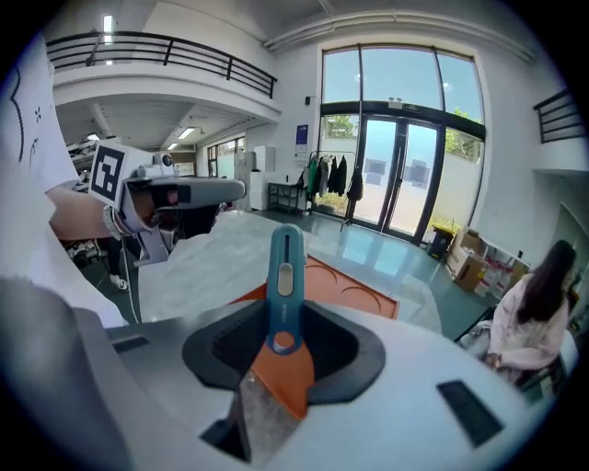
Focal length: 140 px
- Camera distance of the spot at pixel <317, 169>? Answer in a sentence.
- Relative to the camera, the spot at pixel <317, 169> sits at a depth of 2.54 m.
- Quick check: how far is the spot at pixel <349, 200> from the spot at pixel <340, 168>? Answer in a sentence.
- The distance from the spot at pixel <349, 200> to the spot at pixel <340, 168> is 0.79 m.
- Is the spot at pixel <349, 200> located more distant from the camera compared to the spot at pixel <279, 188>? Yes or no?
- no
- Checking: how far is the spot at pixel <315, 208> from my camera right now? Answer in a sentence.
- In camera coordinates, the spot at pixel <315, 208> has a depth of 3.46 m.
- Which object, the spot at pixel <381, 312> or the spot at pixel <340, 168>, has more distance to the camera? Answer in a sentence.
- In terms of distance to the camera, between the spot at pixel <381, 312> and the spot at pixel <340, 168> the larger belongs to the spot at pixel <340, 168>.
